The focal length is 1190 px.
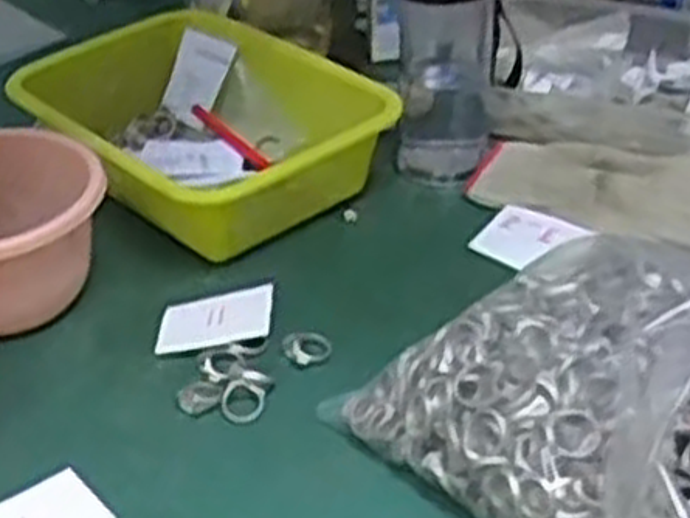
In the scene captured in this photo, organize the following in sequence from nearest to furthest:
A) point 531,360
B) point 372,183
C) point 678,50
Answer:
1. point 531,360
2. point 372,183
3. point 678,50

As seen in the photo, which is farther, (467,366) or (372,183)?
(372,183)

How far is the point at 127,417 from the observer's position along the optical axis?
0.696 metres

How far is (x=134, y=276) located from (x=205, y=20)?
273 millimetres

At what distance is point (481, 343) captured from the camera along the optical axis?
0.622 m

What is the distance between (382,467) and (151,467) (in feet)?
0.424

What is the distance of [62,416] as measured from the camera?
27.41 inches

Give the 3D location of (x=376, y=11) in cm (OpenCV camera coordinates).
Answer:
(2.7, -22.5, 110.6)

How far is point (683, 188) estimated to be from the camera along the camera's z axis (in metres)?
0.866

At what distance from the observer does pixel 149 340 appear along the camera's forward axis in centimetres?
75.4

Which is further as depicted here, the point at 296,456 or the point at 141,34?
the point at 141,34

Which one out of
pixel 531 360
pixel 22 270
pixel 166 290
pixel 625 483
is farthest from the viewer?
pixel 166 290

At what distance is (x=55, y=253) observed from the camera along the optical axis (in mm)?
729

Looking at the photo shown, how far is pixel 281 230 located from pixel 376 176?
138 mm

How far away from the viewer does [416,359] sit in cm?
64.6

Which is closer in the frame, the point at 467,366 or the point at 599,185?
the point at 467,366

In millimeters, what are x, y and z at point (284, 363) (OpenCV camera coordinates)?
(-37, 64, 724)

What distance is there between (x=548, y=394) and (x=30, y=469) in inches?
11.38

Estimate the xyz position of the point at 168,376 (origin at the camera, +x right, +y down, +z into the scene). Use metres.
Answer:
(-0.109, 0.072, 0.722)

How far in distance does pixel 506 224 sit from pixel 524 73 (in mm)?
202

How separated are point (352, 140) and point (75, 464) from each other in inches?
13.00

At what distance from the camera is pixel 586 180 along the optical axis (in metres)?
0.870

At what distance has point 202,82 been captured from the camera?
3.379ft
